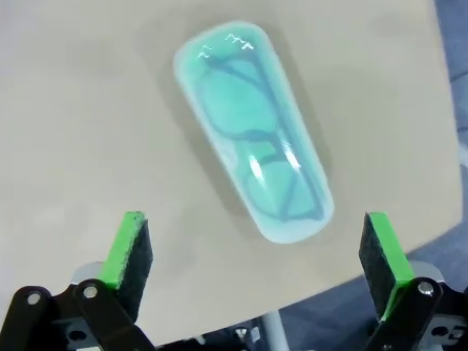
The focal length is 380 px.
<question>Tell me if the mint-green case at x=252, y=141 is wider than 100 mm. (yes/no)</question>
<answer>No.</answer>
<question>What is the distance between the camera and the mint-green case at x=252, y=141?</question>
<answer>250 mm.</answer>
